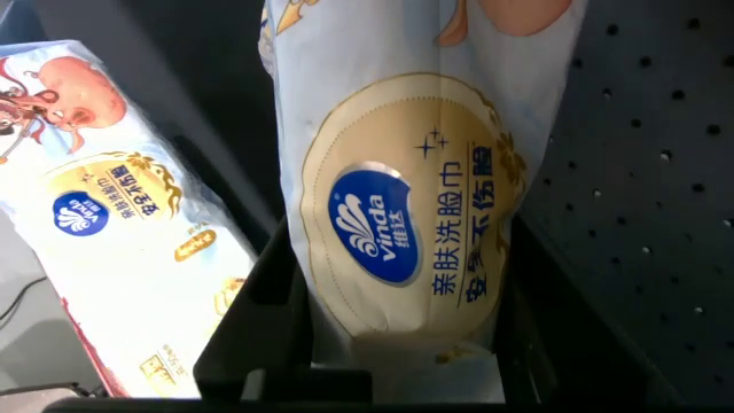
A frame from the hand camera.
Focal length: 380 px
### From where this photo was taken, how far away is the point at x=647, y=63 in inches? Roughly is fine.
8 inches

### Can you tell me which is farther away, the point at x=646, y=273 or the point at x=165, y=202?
the point at x=646, y=273

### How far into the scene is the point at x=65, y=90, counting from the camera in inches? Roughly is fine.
7 inches

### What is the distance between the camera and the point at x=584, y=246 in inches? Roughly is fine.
11 inches

